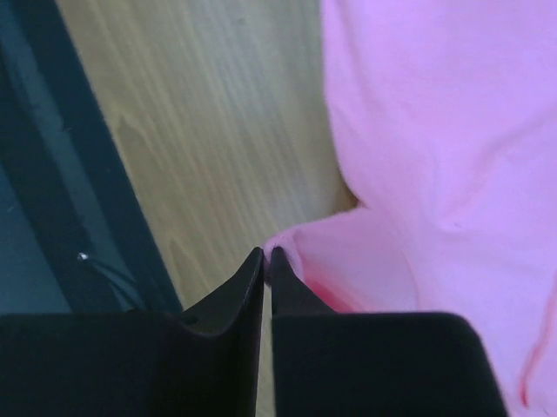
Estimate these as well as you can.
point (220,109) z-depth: 26 cm
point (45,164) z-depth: 31 cm
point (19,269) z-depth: 34 cm
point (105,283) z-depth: 32 cm
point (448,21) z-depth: 21 cm
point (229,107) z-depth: 25 cm
